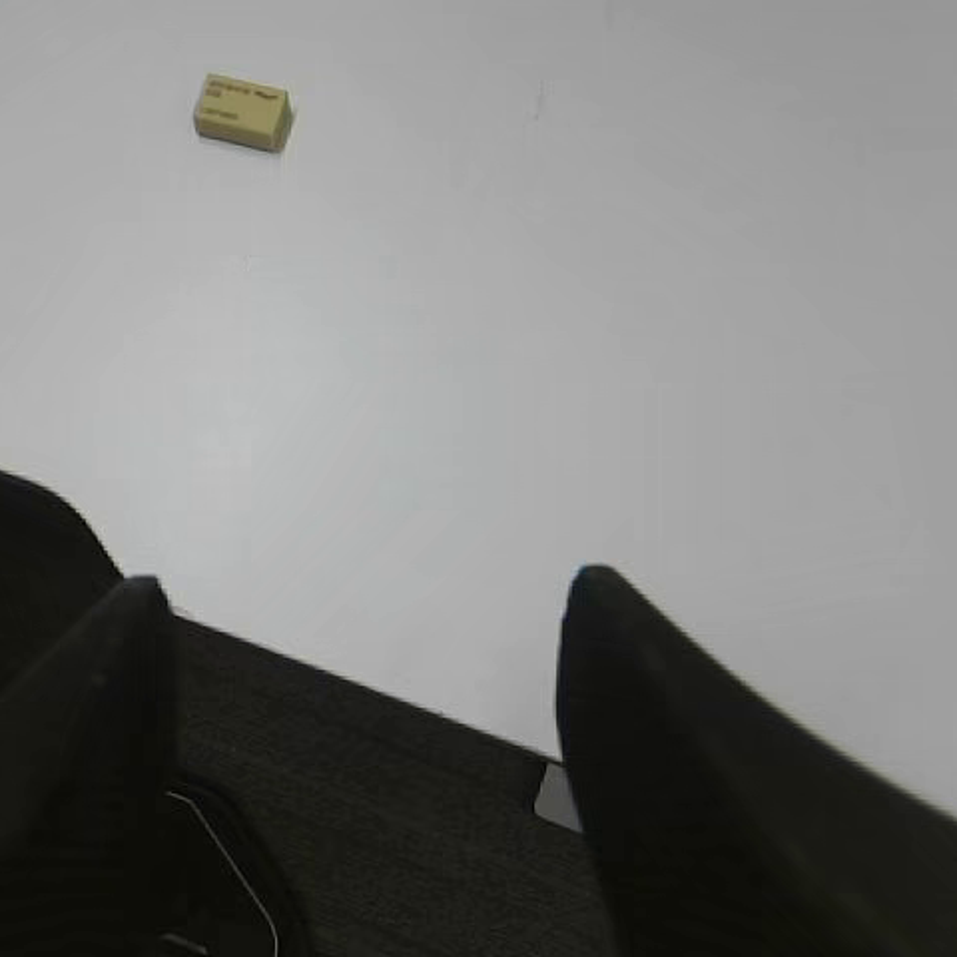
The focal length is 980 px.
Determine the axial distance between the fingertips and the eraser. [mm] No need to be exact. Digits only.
282
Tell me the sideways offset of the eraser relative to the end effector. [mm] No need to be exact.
left: 44
